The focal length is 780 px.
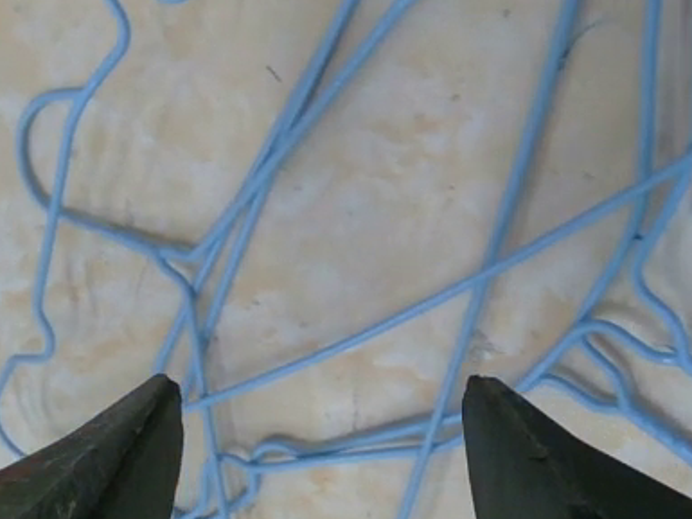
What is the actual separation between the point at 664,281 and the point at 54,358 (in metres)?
0.267

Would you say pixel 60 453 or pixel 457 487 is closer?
pixel 60 453

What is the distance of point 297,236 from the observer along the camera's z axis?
28.2 cm

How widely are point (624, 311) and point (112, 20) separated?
0.215 meters

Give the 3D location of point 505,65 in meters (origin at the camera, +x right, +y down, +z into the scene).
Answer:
(0.048, -0.058, 0.234)

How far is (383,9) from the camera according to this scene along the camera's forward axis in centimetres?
24.8

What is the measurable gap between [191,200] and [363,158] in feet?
0.254

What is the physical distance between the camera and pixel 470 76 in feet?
0.786

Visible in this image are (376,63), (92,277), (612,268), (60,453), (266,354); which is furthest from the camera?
(92,277)

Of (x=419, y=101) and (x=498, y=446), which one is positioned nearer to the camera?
(x=498, y=446)

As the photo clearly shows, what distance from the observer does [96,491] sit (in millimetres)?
94

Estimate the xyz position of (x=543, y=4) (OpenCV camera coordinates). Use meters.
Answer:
(0.057, -0.073, 0.225)

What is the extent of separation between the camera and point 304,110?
0.268m

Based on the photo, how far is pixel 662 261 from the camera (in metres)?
0.224

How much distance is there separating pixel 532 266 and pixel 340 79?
0.086 metres

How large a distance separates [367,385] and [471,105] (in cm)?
10.6

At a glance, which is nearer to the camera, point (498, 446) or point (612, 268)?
point (498, 446)

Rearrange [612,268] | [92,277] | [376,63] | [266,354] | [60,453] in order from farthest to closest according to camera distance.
[92,277] → [266,354] → [376,63] → [612,268] → [60,453]

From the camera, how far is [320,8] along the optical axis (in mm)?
258

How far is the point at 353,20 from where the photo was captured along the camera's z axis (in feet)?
0.832

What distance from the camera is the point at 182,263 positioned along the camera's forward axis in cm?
31.0

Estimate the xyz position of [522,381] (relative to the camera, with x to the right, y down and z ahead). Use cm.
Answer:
(5.7, 4.0, 25.1)

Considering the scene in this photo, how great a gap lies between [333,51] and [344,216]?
0.055 m
